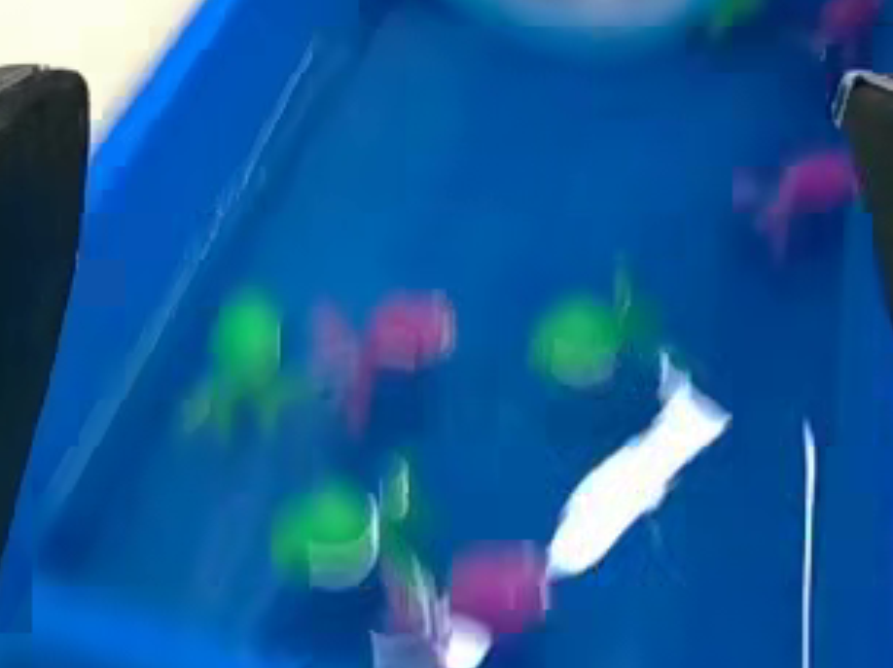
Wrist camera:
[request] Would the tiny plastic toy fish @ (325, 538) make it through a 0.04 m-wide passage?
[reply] Yes
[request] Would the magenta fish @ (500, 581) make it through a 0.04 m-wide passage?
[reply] Yes
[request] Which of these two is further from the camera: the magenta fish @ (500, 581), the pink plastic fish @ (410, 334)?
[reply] pink plastic fish
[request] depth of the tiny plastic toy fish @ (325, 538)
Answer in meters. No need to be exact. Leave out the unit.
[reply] 0.26
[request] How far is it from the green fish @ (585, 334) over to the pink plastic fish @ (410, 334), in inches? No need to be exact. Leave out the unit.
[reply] 2
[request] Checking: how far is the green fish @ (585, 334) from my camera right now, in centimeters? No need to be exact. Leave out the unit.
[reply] 30
